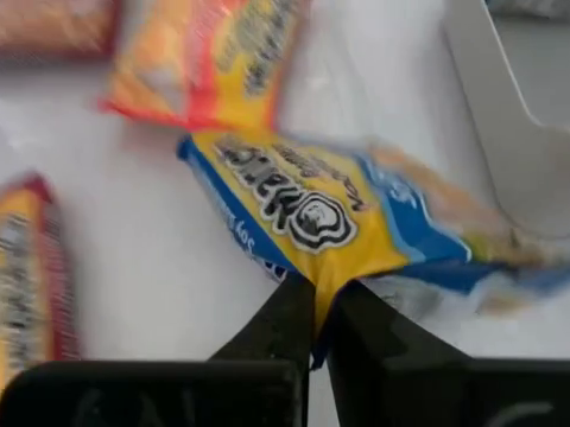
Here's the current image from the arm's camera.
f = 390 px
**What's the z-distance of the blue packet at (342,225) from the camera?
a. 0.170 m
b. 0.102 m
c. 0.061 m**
b

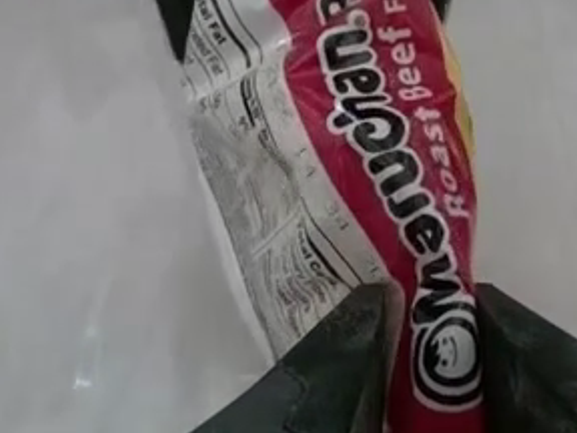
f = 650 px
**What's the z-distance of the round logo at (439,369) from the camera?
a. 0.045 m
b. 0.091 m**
b

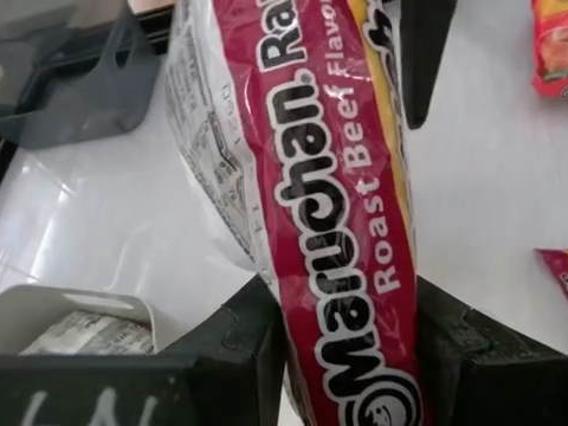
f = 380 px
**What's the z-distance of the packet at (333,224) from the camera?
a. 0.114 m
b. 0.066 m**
b

